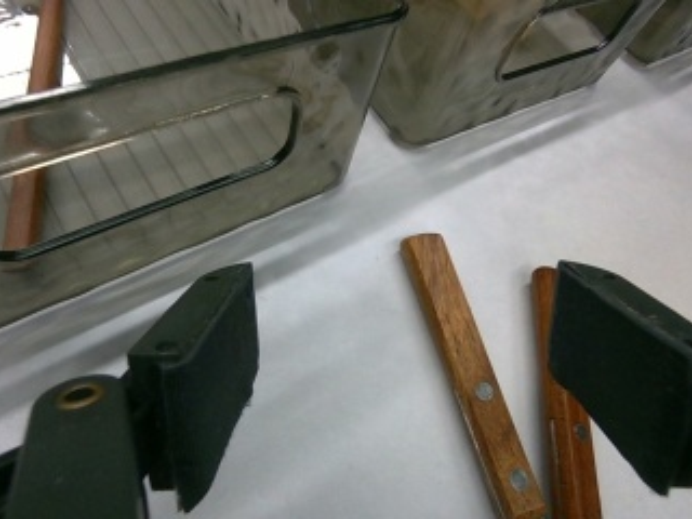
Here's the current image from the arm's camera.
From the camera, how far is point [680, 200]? ~229 millimetres.
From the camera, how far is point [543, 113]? ~239 millimetres.
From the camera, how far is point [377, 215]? ~185 millimetres.
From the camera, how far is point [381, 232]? ~181 millimetres.
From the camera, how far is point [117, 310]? ~146 millimetres.
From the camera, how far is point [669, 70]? ~291 millimetres.
